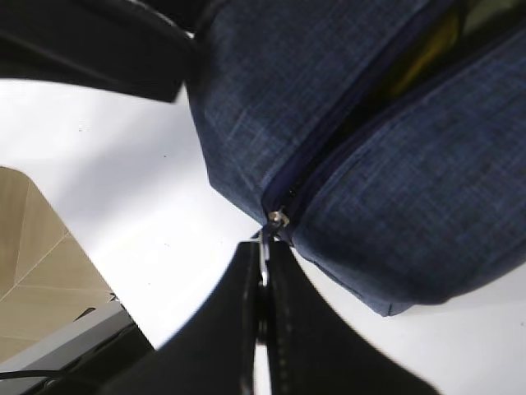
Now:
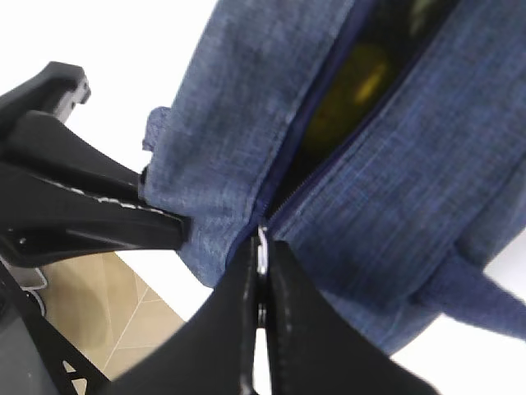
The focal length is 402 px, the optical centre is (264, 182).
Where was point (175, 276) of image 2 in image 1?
[130, 223]
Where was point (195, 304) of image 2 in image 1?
[146, 259]
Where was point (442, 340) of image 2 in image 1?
[416, 352]
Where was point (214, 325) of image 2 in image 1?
on the gripper
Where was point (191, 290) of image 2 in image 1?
[145, 241]
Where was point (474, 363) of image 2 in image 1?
[444, 383]
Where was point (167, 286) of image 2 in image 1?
[116, 232]
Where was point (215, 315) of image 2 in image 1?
on the gripper
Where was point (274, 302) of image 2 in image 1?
on the gripper
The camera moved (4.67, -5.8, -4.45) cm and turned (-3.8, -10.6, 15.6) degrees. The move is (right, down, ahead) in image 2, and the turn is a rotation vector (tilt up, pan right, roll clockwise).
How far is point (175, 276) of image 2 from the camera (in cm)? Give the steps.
In image 1: (130, 223)
Lens distortion: small
Without the rotation = (130, 223) rotated by (3.8, 10.6, -15.6) degrees = (220, 218)
Disparity in y = 218 - 276 = -58 px
Pixels from centre = 218 - 182 = 36 px
Depth = (focal length * move down - pixels from centre * move ahead) / disparity = (402 * (-5.8) - 36 * (-4.45)) / (-58) = (-2331.6 - (-160.2)) / (-58) = -2171.4 / (-58) = 37.4 cm
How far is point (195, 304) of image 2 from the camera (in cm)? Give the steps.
In image 1: (146, 259)
Lens distortion: small
Without the rotation = (146, 259) rotated by (3.8, 10.6, -15.6) degrees = (244, 248)
Disparity in y = 248 - 304 = -56 px
Pixels from centre = 248 - 182 = 66 px
Depth = (focal length * move down - pixels from centre * move ahead) / disparity = (402 * (-5.8) - 66 * (-4.45)) / (-56) = (-2331.6 - (-293.7)) / (-56) = -2037.9 / (-56) = 36.4 cm
